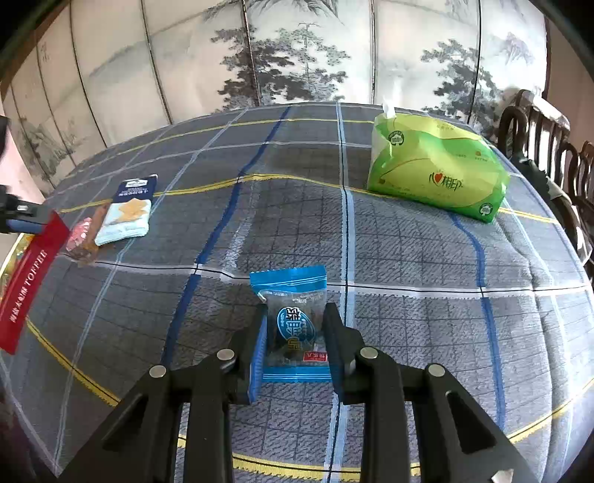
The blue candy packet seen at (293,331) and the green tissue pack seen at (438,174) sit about 0.16 m from each other.
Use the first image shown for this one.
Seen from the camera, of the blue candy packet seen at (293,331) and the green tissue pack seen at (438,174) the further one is the green tissue pack.
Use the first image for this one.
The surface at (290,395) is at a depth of 0.10 m.
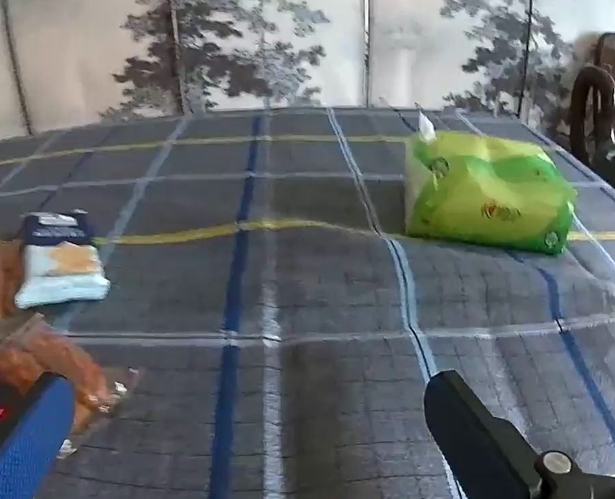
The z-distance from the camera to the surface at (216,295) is 0.24 m.
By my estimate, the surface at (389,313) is 0.23 m from the camera.
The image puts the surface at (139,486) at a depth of 0.14 m.
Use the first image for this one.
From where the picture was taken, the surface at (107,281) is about 0.16 m away.
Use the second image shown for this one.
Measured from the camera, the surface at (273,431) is 0.17 m away.
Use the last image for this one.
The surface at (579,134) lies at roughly 1.07 m from the camera.
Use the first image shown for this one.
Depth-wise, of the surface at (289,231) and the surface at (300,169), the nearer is the surface at (289,231).
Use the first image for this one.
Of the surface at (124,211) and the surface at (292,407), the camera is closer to the surface at (292,407).
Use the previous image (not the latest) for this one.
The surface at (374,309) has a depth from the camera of 0.13 m.
